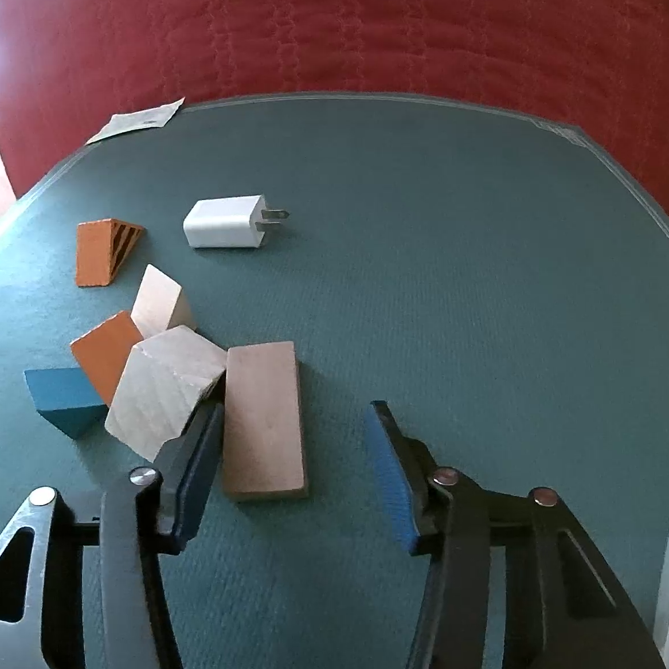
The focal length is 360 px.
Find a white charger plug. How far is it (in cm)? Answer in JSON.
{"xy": [226, 223], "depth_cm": 19.2}
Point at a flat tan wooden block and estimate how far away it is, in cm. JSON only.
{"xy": [266, 421], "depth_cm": 11.7}
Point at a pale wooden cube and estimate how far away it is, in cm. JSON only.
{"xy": [163, 392], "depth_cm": 11.3}
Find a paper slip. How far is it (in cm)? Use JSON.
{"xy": [137, 120], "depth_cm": 45.1}
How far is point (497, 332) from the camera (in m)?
0.148
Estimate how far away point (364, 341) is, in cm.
15.4
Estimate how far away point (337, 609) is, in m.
0.083
